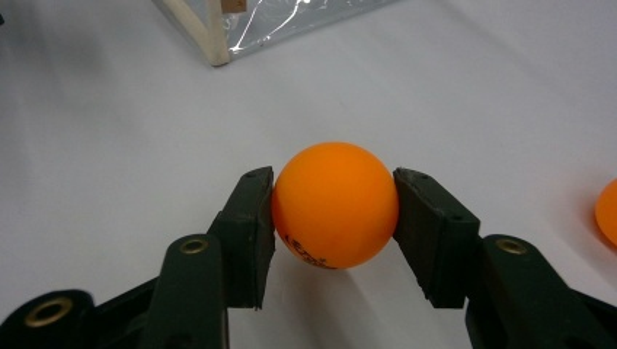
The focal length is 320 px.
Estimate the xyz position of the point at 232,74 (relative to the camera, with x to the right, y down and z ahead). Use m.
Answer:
(-0.045, -0.059, 0.187)

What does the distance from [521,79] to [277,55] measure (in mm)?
159

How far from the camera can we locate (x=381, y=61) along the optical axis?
0.203 meters

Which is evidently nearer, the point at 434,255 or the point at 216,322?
the point at 216,322

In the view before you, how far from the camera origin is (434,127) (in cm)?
17.7

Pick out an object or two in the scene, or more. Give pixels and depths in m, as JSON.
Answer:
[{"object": "orange ball", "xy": [335, 204], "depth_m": 0.073}]

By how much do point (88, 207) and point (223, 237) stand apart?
4.27 inches

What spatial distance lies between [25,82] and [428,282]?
22.2 cm

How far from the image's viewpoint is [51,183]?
0.143 metres

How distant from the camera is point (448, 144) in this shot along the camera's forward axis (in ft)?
0.562

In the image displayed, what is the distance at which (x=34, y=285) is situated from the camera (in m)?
0.121

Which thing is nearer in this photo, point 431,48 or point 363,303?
point 363,303

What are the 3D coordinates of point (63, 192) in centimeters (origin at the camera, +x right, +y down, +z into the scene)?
(-11.0, 0.8, 14.1)

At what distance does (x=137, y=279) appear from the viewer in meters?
0.125

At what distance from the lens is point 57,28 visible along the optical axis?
197 mm

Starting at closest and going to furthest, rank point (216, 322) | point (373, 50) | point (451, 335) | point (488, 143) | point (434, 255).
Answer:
1. point (216, 322)
2. point (434, 255)
3. point (451, 335)
4. point (488, 143)
5. point (373, 50)

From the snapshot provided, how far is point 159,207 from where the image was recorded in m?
0.141

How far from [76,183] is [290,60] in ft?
0.435
